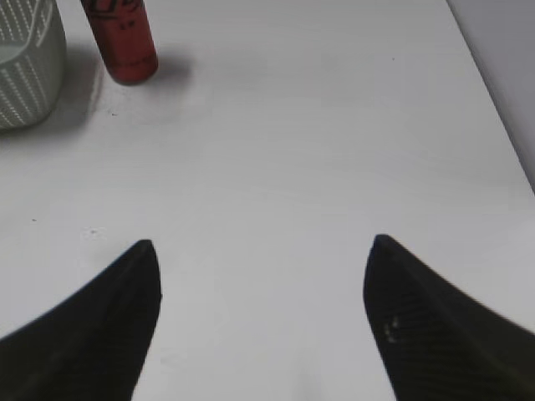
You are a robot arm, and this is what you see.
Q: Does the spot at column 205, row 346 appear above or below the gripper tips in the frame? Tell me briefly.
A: The spot at column 205, row 346 appears below the gripper tips in the frame.
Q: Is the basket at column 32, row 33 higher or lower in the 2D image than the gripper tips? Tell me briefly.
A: The basket at column 32, row 33 is higher in the 2D image.
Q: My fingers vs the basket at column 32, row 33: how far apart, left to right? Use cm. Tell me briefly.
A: That's 21.1 centimeters to the left.
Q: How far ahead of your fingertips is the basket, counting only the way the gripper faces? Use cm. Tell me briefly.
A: That'd be 31.5 centimeters.
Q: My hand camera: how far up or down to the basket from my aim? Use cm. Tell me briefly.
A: Moving 4.3 centimeters up aligns it.
